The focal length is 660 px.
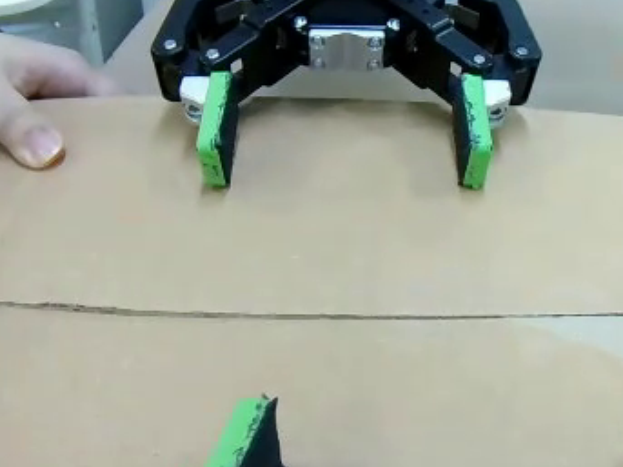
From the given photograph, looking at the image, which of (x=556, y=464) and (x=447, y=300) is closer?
(x=556, y=464)

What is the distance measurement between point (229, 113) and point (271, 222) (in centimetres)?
4.7

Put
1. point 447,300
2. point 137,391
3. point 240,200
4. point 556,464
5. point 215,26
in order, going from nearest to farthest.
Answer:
1. point 556,464
2. point 137,391
3. point 447,300
4. point 240,200
5. point 215,26

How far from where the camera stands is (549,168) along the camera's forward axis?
240 mm

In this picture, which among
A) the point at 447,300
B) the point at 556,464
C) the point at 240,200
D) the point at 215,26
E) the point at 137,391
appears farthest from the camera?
the point at 215,26

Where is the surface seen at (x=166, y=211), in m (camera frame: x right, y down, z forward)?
(-0.052, -0.008, 0.230)

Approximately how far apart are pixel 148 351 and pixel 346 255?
0.226 ft

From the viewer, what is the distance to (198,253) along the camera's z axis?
0.696ft

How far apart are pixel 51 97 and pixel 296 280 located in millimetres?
183

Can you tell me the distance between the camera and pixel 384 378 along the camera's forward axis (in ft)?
0.56

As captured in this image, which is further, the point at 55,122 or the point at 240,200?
the point at 55,122

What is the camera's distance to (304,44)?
26.0 cm

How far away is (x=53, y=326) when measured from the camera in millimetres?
186

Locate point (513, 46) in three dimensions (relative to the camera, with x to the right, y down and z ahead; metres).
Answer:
(0.076, -0.074, 0.240)

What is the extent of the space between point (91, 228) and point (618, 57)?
513mm

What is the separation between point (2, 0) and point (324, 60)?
0.68 metres

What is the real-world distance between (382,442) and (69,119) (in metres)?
0.21

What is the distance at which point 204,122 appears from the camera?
22.9 cm

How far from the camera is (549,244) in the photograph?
0.21 meters

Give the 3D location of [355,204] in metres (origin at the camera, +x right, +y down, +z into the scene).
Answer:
(0.015, -0.010, 0.227)

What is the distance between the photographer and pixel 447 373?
0.17m

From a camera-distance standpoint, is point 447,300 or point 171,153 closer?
point 447,300

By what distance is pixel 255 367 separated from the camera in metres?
0.17
